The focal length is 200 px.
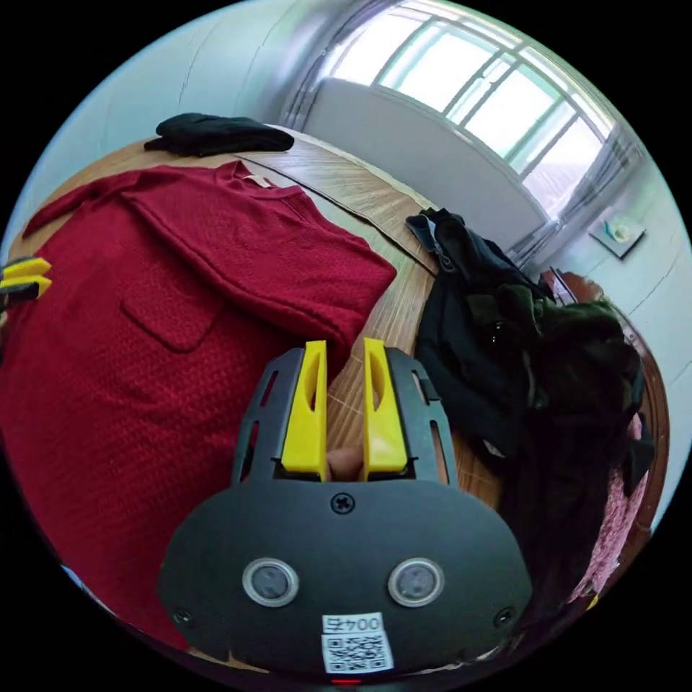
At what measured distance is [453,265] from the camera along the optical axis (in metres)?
0.44

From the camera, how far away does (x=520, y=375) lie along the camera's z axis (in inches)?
11.44

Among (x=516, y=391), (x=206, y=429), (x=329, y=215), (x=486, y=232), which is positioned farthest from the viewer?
(x=486, y=232)

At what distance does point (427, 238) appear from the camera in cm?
51.2

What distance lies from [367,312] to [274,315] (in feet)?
0.39

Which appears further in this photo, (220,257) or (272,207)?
(272,207)

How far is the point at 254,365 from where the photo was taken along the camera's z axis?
0.18 meters

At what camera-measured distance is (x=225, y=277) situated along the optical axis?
0.620 feet

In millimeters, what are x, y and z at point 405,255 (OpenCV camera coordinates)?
(137, -227, 431)

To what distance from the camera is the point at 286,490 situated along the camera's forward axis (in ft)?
0.15

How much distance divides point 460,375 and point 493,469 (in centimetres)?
18.2

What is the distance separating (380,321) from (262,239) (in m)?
0.21

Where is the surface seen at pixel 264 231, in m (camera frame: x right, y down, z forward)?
(-0.124, -0.179, 0.252)

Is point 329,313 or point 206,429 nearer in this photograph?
point 206,429

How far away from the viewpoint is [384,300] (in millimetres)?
323

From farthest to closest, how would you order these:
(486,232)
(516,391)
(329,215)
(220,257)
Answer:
(486,232) > (329,215) > (516,391) > (220,257)

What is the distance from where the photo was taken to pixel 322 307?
0.21 m

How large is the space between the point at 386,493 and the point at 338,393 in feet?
0.57

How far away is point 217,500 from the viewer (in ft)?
0.14

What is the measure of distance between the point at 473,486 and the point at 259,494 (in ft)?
1.06

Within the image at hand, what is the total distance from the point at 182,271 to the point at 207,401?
15.1cm

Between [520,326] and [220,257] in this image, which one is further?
[520,326]

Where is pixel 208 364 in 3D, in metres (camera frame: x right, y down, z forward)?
(-0.122, 0.011, 0.152)
